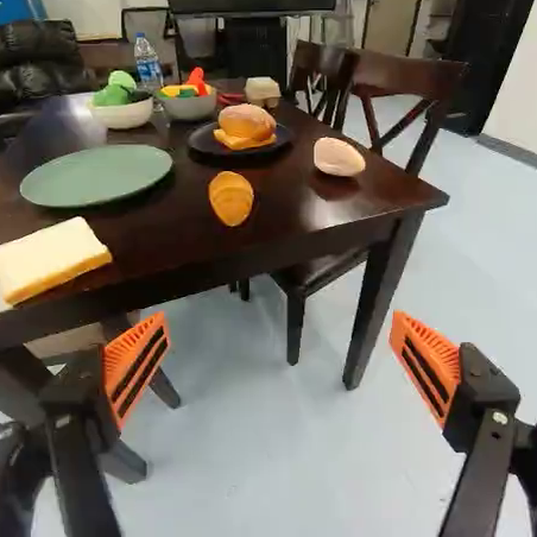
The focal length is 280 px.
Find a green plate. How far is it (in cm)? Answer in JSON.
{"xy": [98, 175], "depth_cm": 51.7}
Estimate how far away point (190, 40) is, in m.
2.984
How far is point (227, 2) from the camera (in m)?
2.483
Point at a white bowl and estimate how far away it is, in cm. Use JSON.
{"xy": [130, 115], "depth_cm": 69.3}
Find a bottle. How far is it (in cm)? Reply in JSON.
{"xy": [147, 64], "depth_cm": 74.8}
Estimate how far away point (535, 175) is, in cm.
225.1
